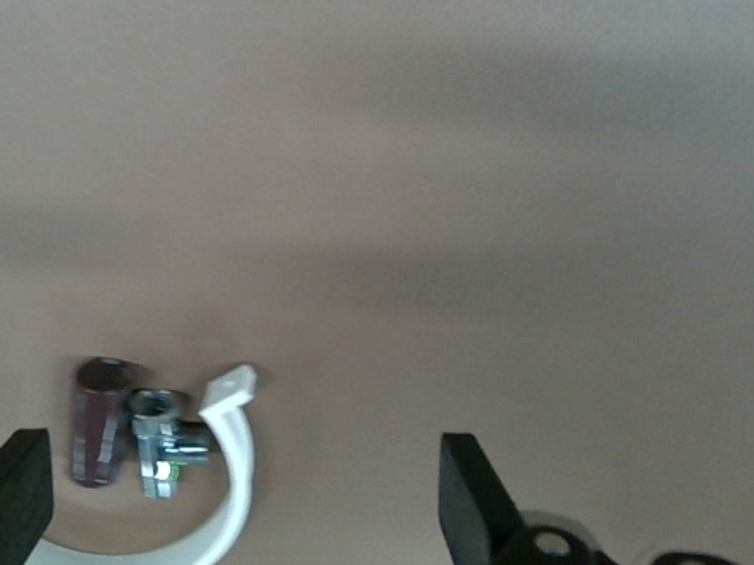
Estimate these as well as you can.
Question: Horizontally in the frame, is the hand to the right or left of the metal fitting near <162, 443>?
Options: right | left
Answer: right

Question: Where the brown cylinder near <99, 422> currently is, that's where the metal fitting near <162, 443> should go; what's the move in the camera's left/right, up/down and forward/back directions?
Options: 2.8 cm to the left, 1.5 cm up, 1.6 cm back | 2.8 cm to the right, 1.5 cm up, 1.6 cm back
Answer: 2.8 cm to the left, 1.5 cm up, 1.6 cm back

